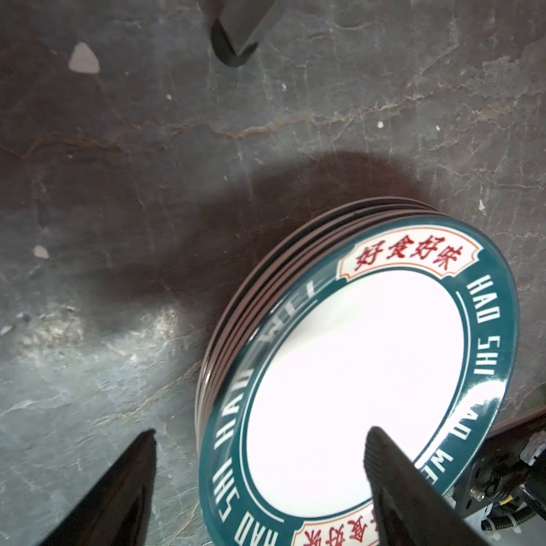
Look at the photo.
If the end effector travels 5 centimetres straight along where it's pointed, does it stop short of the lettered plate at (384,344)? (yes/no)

yes

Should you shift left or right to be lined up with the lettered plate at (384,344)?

right

